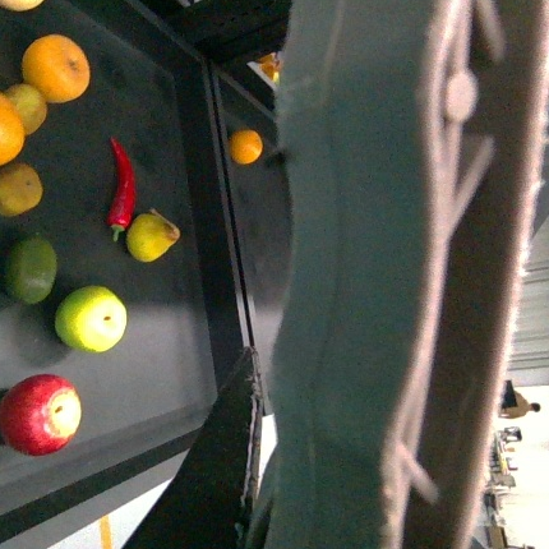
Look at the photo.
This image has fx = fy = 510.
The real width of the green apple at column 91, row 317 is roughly 79 millimeters.
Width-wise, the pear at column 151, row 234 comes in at 68 millimeters.
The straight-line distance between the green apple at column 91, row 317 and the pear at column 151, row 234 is 190 millimeters.
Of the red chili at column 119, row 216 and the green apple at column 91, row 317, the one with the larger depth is the red chili.
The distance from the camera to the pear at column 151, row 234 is 727 millimeters.
